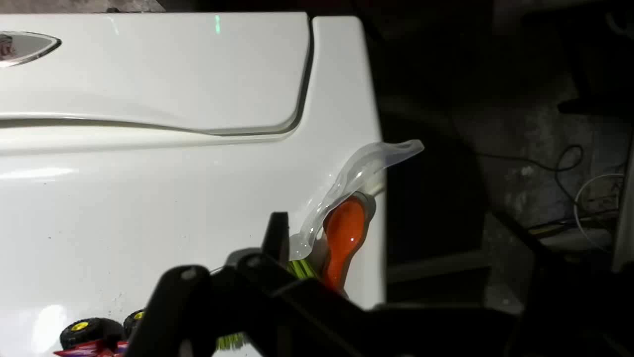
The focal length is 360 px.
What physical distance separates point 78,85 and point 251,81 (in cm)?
14.9

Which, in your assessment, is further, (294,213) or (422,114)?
(422,114)

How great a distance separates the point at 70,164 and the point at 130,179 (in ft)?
0.162

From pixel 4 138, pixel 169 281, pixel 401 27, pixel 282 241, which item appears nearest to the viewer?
pixel 169 281

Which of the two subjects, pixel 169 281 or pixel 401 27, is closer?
pixel 169 281

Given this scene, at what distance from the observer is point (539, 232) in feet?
4.979

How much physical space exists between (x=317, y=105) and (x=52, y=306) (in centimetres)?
30.1

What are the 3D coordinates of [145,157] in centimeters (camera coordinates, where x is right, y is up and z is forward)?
(-15.5, 1.9, 33.1)

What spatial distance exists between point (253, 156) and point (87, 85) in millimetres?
155

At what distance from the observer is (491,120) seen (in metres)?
1.454

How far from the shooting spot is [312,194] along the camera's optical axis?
1.149ft

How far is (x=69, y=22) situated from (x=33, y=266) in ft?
0.733

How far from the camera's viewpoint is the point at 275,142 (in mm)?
351

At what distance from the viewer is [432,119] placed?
4.670 feet

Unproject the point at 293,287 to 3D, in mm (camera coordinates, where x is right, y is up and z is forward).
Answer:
(-6, -29, 96)

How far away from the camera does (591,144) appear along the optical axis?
1.507 metres

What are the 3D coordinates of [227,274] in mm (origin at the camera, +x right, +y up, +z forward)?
(-29, -31, 118)

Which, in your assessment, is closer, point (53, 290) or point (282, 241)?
point (282, 241)

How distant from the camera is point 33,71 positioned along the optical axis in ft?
1.051

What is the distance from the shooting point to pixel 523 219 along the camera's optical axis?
4.973 feet

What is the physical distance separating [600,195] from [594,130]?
0.901 feet

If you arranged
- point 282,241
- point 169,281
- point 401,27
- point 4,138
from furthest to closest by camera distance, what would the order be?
point 401,27 > point 4,138 > point 282,241 > point 169,281

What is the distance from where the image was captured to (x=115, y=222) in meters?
0.329
